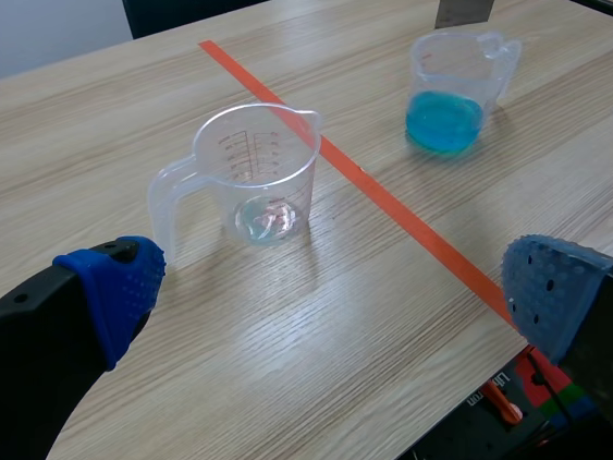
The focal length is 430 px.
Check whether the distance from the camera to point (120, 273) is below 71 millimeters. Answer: No.
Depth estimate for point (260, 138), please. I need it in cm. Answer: It's 35.4 centimeters away.
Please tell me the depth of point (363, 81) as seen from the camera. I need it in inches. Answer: Roughly 20.7 inches from the viewpoint.
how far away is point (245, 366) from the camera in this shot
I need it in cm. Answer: It's about 29.1 centimeters away.
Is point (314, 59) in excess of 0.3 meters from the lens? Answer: Yes.
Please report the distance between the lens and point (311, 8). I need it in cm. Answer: Roughly 66.0 centimeters from the viewpoint.
